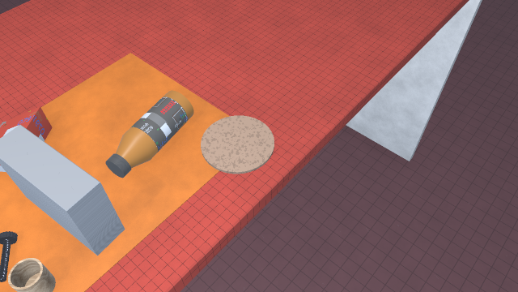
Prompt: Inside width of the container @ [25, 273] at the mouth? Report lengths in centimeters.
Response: 3

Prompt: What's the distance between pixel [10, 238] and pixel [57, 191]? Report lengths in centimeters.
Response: 12

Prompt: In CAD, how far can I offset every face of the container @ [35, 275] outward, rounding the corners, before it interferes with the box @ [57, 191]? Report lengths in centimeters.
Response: 4

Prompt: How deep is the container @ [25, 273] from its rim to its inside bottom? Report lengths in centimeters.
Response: 3

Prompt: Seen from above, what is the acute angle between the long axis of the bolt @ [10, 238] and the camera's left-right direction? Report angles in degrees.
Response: 75

